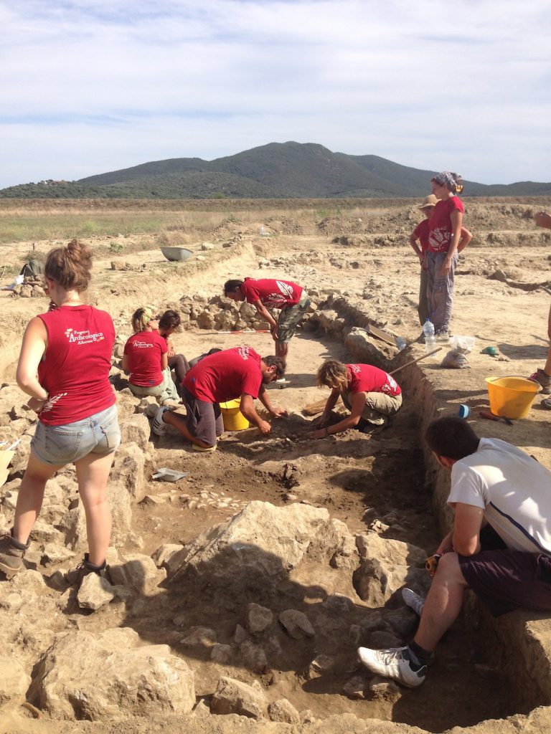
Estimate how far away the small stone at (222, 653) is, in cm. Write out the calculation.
Edges: (210, 653), (232, 653)
Real span ≈ 10.9 cm
Span in the image = 232 − 210 = 22 px
Focal length ≈ 600 px
Distance from the camera = focal length × real span / span in the image = 600 × 10.9 / 22 = 297.3 cm
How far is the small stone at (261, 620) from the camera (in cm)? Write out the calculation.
Edges: (256, 603), (256, 634)
Real span ≈ 16.0 cm
Span in the image = 634 − 603 = 31 px
Distance from the camera = focal length × real span / span in the image = 600 × 16.0 / 31 = 309.7 cm
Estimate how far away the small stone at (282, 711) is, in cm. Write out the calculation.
Edges: (267, 712), (299, 712)
Real span ≈ 13.3 cm
Span in the image = 299 − 267 = 32 px
Distance from the camera = focal length × real span / span in the image = 600 × 13.3 / 32 = 249.4 cm
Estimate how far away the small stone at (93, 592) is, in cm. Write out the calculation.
Edges: (94, 572), (94, 611)
Real span ≈ 20.9 cm
Span in the image = 611 − 572 = 39 px
Distance from the camera = focal length × real span / span in the image = 600 × 20.9 / 39 = 321.5 cm
